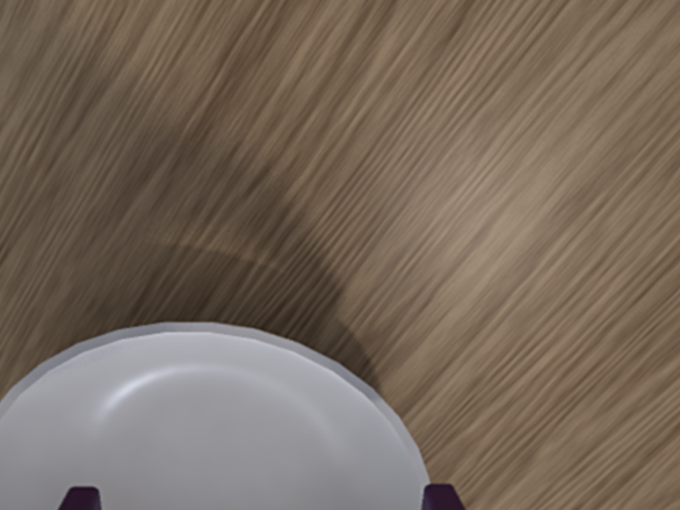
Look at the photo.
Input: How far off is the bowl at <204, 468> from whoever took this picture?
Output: It's about 224 mm away.
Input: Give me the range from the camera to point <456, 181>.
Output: Maybe 197 mm.
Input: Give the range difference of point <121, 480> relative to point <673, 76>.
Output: Point <121, 480> sits 34 mm further back.
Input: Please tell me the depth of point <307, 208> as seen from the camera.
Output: Close to 196 mm.
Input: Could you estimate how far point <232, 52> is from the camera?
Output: Maybe 179 mm.
